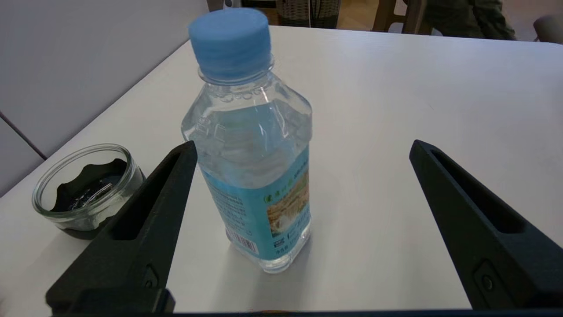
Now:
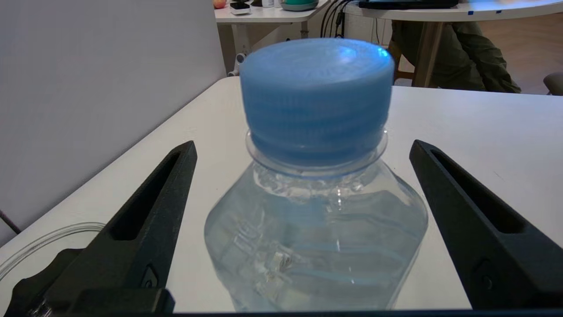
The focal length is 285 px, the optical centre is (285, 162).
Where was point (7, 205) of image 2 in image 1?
[33, 137]
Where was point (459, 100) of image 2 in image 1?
[422, 45]
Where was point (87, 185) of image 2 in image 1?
[93, 122]
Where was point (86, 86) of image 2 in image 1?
[82, 34]
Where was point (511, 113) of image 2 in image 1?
[464, 57]
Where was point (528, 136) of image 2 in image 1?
[470, 78]
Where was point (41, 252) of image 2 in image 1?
[71, 166]
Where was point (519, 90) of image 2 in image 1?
[512, 32]
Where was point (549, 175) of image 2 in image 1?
[474, 110]
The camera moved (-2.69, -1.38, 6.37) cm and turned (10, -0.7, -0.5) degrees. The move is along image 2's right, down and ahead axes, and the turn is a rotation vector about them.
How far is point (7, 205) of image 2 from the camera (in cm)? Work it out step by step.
Same point in image 1: (33, 137)
Lens distortion: small
With the camera's turn undone = (33, 137) rotated by (-10, 0.7, 0.5) degrees = (39, 185)
Shift in x = 39 - 7 = 32 px
Pixels from centre = 39 - 285 = -246 px
Depth = (focal length × move right - pixels from centre × move ahead) / shift = (285 × (-2.69) - (-246) × 6.37) / 32 = (-766.65 - (-1567.02)) / 32 = 800.37 / 32 = 25.0 cm
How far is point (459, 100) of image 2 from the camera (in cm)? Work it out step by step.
Same point in image 1: (422, 45)
Lens distortion: small
With the camera's turn undone = (422, 45) rotated by (-10, 0.7, 0.5) degrees = (420, 100)
Shift in x = 420 - 459 = -39 px
Pixels from centre = 420 - 285 = 135 px
Depth = (focal length × move right - pixels from centre × move ahead) / shift = (285 × (-2.69) - 135 × 6.37) / (-39) = (-766.65 - 859.95) / (-39) = -1626.6 / (-39) = 41.7 cm
